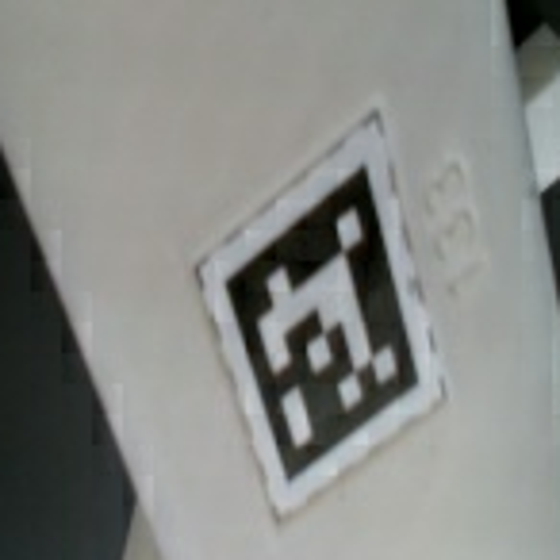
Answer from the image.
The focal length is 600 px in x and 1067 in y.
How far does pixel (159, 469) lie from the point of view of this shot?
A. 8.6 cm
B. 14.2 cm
A
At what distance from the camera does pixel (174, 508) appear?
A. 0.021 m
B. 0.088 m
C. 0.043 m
B
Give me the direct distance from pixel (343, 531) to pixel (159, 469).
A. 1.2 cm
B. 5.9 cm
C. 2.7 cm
C
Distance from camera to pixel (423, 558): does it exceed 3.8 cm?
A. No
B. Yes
B
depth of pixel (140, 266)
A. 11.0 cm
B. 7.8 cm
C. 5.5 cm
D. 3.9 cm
B
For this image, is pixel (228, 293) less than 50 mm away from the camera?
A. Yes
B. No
B
